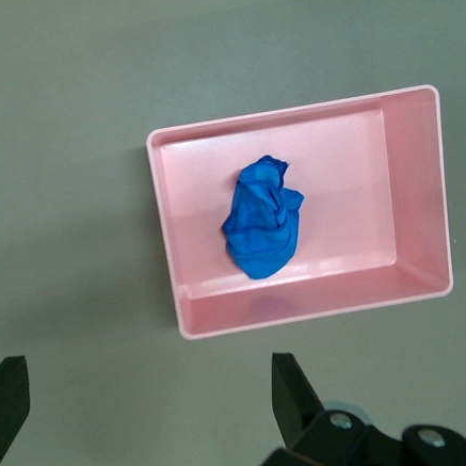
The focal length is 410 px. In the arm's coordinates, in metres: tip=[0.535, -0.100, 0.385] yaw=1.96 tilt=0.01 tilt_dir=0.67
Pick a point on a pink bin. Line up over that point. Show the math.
Pink bin: pixel (303, 311)
Going straight down, the gripper lands at: (164, 231)
Gap right in the picture ≈ 0.164 m
Gap up in the picture ≈ -0.104 m
Picture right, in the arm's axes = (cos(yaw), sin(yaw)) = (cos(1.96), sin(1.96)) = (-0.379, 0.925)
Picture up, in the arm's axes = (-sin(yaw), cos(yaw)) = (-0.925, -0.379)
Move = gap right · picture right + gap up · picture up = 0.164 · (-0.379, 0.925) + (-0.104) · (-0.925, -0.379) = (0.034, 0.191) m
Goal = tip + move = (0.535, -0.100) + (0.034, 0.191) = (0.569, 0.091) m
Length of the move = √(0.034² + 0.191²) = 0.194 m
Lined up already (within 0.02 m)? 0.194 ≥ 0.02, so no
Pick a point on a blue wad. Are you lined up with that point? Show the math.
Blue wad: pixel (263, 221)
Going straight down, the gripper lands at: (164, 231)
Gap right in the picture ≈ 0.126 m
Gap up in the picture ≈ -0.001 m
Picture right, in the arm's axes = (cos(yaw), sin(yaw)) = (cos(1.96), sin(1.96)) = (-0.379, 0.925)
Picture up, in the arm's axes = (-sin(yaw), cos(yaw)) = (-0.925, -0.379)
Move = gap right · picture right + gap up · picture up = 0.126 · (-0.379, 0.925) + (-0.001) · (-0.925, -0.379) = (-0.047, 0.117) m
Goal = tip + move = (0.535, -0.100) + (-0.047, 0.117) = (0.488, 0.017) m
Length of the move = √((-0.047)² + 0.117²) = 0.126 m
Lined up (within 0.02 m)? 0.126 ≥ 0.02, so no
